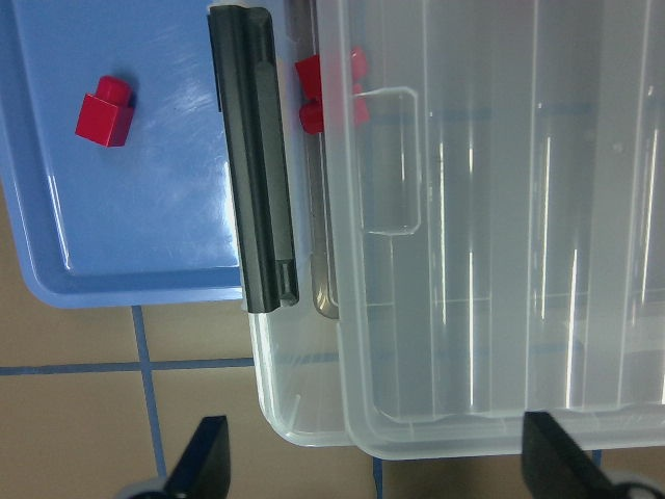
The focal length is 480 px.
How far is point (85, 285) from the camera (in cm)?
47.1
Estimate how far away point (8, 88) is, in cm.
42.3
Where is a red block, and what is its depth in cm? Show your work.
Location: (105, 116)
Edge pixels: (98, 143), (116, 78)
Size in pixels = √((116 - 98)² + (143 - 78)²) = 67 px
Actual size ≈ 6.0 cm
Distance from the camera = focal length × actual size / size in pixels = 480 × 6.0 / 67 = 43.0 cm
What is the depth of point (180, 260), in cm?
47.5
